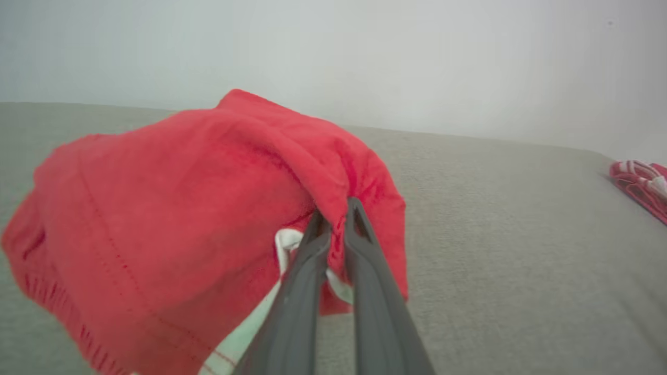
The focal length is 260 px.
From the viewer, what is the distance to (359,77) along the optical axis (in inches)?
17.62

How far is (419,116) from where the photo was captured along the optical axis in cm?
51.6

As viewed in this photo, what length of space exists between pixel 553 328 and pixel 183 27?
530 millimetres

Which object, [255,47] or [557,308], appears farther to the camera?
[255,47]

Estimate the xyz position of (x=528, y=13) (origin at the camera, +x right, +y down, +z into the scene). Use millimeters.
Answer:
(333, -298, 426)

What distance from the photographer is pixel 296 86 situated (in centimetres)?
43.8

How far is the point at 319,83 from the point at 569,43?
19.20 inches

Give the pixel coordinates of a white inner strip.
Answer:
(286,241)

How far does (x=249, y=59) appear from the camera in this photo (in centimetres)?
39.9

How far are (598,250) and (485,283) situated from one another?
188 millimetres

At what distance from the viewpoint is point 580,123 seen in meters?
0.603

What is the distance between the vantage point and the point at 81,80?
1.207ft

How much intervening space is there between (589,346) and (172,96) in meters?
0.572

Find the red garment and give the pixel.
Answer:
[171, 209]

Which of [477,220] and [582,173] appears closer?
[477,220]

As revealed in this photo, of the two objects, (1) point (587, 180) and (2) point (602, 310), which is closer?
(2) point (602, 310)

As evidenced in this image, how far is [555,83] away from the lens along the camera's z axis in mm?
523

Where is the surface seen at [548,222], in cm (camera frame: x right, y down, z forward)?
(24.5, 3.9, 27.9)

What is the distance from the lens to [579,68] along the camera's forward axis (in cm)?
50.8
